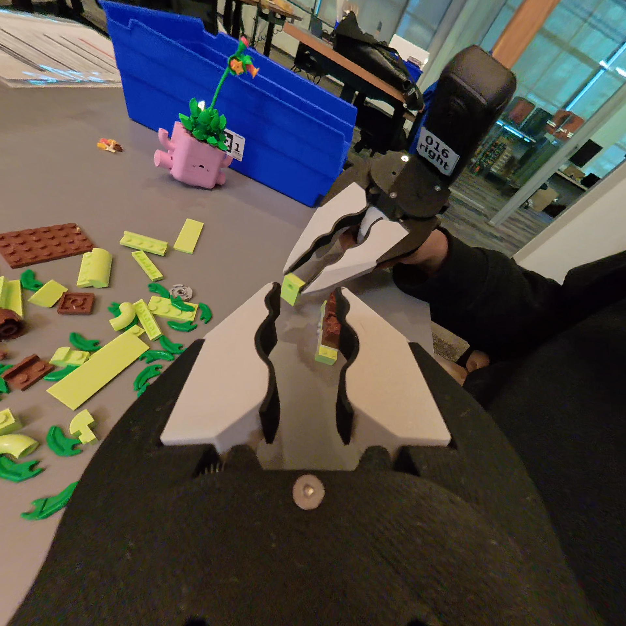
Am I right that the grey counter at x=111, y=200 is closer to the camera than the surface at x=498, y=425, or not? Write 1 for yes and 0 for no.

0

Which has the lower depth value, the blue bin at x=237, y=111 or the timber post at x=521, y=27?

the blue bin

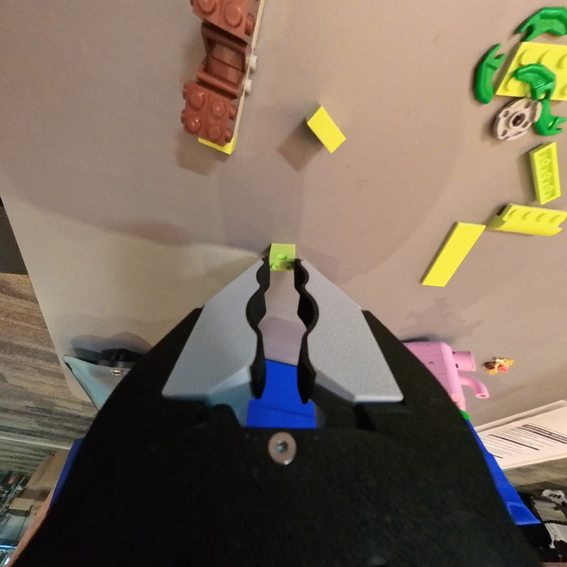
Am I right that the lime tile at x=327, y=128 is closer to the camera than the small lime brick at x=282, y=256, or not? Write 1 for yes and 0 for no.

1

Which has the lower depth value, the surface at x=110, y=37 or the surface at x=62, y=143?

the surface at x=110, y=37

